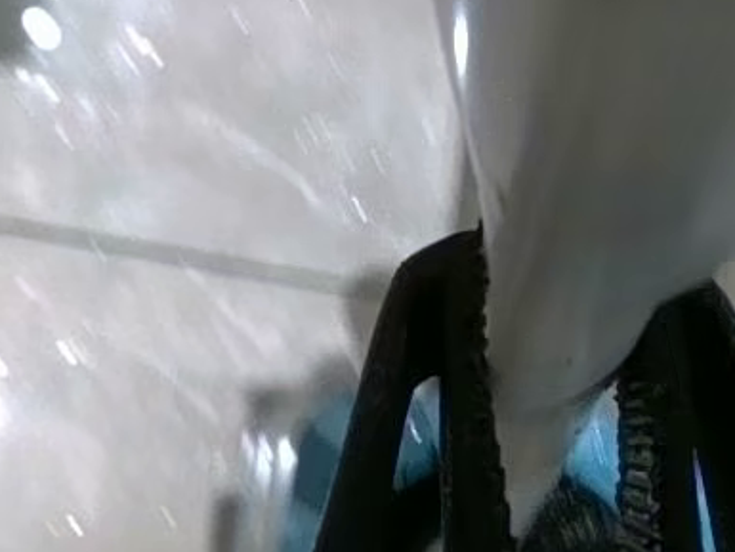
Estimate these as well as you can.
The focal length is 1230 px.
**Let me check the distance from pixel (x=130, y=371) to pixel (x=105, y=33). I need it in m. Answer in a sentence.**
They're about 0.119m apart.

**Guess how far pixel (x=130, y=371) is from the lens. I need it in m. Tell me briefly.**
Somewhere near 0.427m.

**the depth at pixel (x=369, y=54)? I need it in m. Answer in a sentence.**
That's 0.456m.

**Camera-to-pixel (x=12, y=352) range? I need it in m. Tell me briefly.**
Roughly 0.420m.

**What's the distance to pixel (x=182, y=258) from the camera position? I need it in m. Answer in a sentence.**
It's roughly 0.435m from the lens.

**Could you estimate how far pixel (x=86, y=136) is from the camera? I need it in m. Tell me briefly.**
Approximately 0.434m.

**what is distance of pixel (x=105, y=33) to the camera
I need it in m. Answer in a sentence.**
Pixel (x=105, y=33) sits about 0.439m away.

